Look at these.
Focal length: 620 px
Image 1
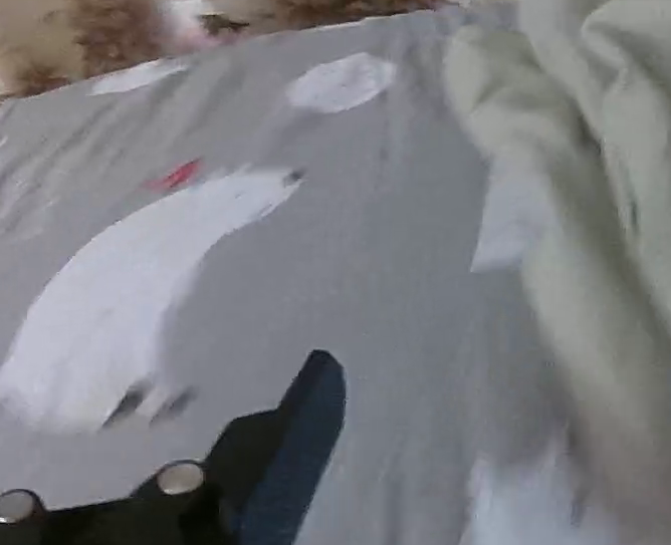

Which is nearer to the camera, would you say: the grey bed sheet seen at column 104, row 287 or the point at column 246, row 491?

The point at column 246, row 491 is nearer.

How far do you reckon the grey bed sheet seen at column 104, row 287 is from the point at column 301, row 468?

About 0.189 meters, straight-line.

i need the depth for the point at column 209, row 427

That's 0.204 meters.

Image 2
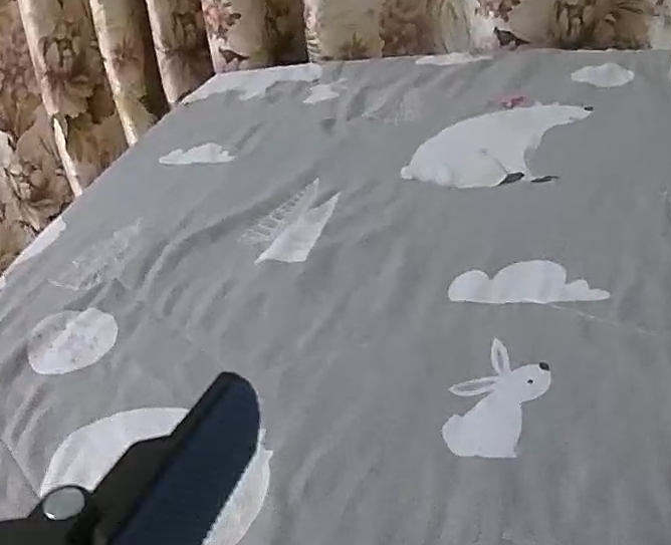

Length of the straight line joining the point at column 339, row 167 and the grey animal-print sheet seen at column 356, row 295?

roughly 0.147 meters

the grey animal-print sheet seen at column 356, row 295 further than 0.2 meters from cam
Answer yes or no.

Yes.

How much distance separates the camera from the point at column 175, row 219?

That's 0.430 meters.

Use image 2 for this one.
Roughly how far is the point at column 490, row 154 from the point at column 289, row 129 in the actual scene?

0.184 meters or so.

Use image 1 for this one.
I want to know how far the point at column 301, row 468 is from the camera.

It's 0.102 meters away.

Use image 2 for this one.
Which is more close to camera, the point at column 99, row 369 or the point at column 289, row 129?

The point at column 99, row 369 is the nearer one.

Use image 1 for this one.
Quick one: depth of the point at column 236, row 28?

Estimated at 0.403 meters.

